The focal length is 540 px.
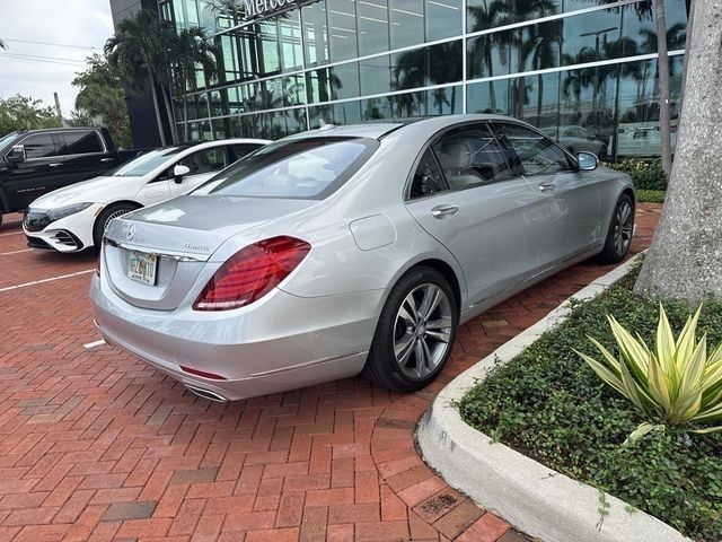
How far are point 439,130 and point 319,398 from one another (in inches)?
71.5

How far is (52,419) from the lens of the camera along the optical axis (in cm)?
314

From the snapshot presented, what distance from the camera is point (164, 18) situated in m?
22.1

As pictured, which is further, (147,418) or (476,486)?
(147,418)

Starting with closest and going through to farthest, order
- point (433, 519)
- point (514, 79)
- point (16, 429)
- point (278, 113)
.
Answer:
point (433, 519), point (16, 429), point (514, 79), point (278, 113)

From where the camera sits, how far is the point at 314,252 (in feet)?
8.10

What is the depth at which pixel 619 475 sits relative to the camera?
1972mm

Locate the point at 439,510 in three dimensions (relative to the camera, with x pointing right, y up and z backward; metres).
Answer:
(0.31, -0.96, -2.16)

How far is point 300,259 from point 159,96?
23.3m

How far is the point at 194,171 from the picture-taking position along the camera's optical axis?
7.88 m

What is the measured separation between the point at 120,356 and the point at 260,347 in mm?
2122

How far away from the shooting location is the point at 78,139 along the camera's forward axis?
11.0m

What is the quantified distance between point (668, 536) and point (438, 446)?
944mm

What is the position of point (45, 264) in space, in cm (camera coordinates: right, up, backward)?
(-428, 8, -729)

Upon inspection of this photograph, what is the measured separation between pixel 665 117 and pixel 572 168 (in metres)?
6.19

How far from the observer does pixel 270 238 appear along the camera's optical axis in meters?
2.42

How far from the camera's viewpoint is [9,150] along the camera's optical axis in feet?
33.6

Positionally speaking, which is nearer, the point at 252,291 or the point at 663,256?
the point at 252,291

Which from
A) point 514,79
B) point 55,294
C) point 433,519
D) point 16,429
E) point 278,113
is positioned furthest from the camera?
point 278,113

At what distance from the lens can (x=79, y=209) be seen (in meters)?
7.03

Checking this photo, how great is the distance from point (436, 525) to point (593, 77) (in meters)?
11.3

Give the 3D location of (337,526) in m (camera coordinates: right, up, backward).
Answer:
(-0.09, -1.01, -2.13)

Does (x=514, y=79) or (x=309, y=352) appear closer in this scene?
(x=309, y=352)
